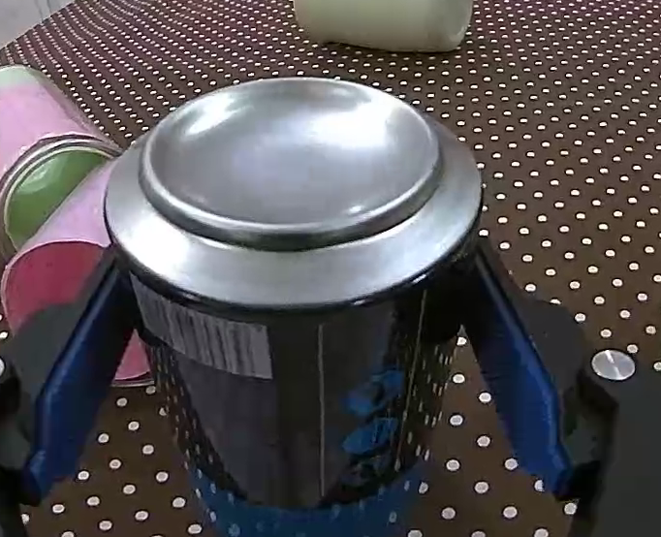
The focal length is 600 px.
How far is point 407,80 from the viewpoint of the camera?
354mm

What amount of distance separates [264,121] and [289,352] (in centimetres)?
4.2

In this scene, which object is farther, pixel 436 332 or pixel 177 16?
pixel 177 16

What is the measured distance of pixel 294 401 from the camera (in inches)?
3.92

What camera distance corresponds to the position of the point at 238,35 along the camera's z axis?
1.476ft

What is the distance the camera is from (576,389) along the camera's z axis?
8.4 cm

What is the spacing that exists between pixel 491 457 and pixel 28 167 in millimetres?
194

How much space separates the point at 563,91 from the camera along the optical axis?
0.319 metres

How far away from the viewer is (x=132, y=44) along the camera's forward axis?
46.8cm

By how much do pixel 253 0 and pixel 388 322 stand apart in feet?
1.638

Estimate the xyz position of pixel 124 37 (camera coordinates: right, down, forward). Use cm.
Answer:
(-18.5, -20.0, 48.4)

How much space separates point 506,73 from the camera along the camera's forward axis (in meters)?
0.347

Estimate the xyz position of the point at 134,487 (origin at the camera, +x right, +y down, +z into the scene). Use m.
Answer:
(-0.060, 0.074, 0.178)

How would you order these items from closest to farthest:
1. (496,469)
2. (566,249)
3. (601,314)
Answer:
(496,469), (601,314), (566,249)

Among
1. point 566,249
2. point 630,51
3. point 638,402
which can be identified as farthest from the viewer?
point 630,51

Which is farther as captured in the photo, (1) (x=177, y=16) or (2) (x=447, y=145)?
(1) (x=177, y=16)

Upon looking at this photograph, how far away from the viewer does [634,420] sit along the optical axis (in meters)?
0.075

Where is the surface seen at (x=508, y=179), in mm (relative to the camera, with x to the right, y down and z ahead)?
(83, -39, 271)

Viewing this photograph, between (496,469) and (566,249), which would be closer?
(496,469)

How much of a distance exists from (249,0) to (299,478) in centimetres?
49.6

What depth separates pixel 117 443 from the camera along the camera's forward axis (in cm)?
19.0

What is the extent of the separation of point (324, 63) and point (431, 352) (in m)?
0.317

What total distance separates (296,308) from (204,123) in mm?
42
